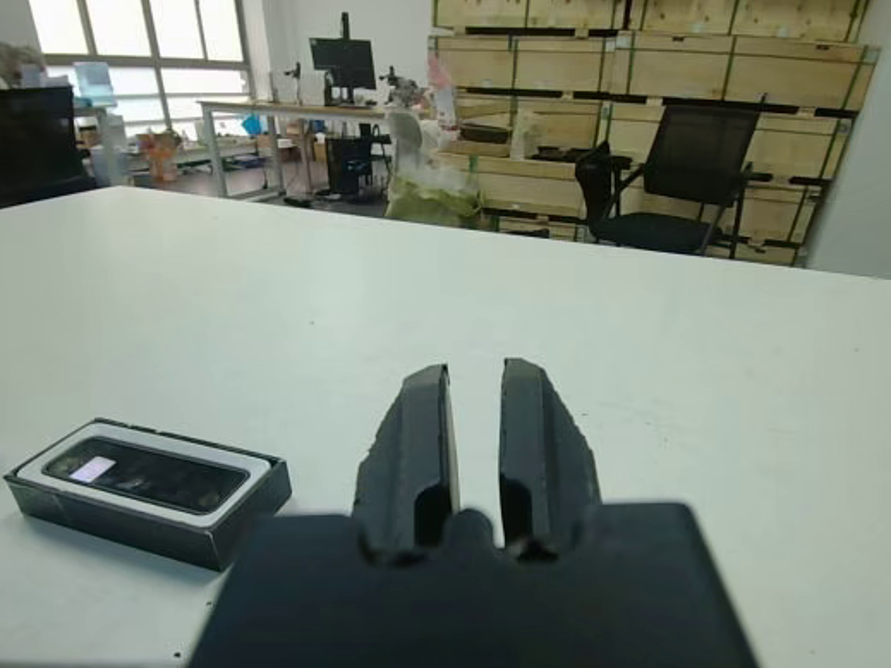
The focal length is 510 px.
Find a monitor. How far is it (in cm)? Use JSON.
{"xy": [349, 57], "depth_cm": 341.5}
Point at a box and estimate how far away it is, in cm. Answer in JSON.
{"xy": [181, 497], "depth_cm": 20.6}
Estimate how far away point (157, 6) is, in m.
3.697
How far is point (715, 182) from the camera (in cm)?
203.8
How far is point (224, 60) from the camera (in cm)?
425.7
